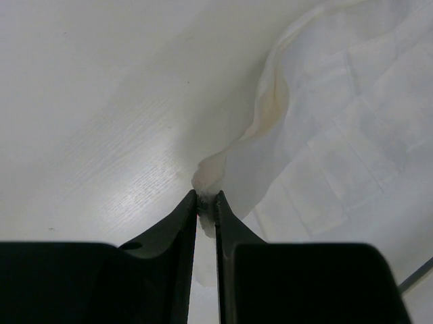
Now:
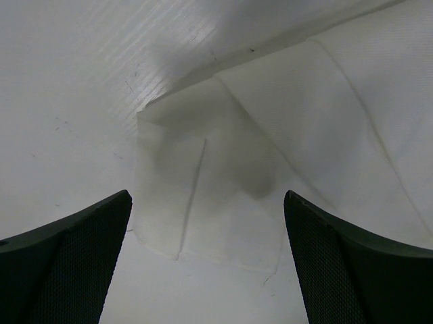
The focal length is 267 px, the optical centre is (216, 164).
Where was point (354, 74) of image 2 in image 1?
[248, 216]
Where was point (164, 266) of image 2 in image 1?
out of view
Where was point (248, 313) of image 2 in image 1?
out of view
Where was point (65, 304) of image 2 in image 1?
on the gripper
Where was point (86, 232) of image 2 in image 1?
on the gripper
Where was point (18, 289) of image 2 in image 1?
on the gripper
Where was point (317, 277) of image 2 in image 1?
on the gripper
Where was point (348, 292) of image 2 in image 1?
on the gripper
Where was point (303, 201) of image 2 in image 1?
on the gripper
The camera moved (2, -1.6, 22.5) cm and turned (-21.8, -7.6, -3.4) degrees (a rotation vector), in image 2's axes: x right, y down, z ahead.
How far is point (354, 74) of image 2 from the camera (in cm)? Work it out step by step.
In image 1: (248, 216)
Lens distortion: small
With the camera's turn undone = (248, 216) rotated by (21.8, 7.6, 3.4) degrees = (285, 116)
Parallax in x = 285 − 354 = -69 px
Pixels from centre = 285 − 216 = 69 px
Depth = (focal length × move right − pixels from centre × move ahead) ÷ parallax = (267 × 2 − 69 × 22.5) ÷ (-69) = (534 − 1552.5) ÷ (-69) = -1018.5 ÷ (-69) = 14.8 cm
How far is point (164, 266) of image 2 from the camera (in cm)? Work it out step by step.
In image 1: out of view, so can't triangulate
Estimated depth ≈ 23.2 cm
